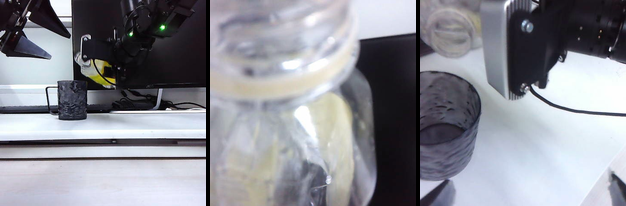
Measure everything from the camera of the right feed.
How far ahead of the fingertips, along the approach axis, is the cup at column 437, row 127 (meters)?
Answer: 0.147 m
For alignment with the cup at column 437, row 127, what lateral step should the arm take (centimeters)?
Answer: Left by 13.5 cm
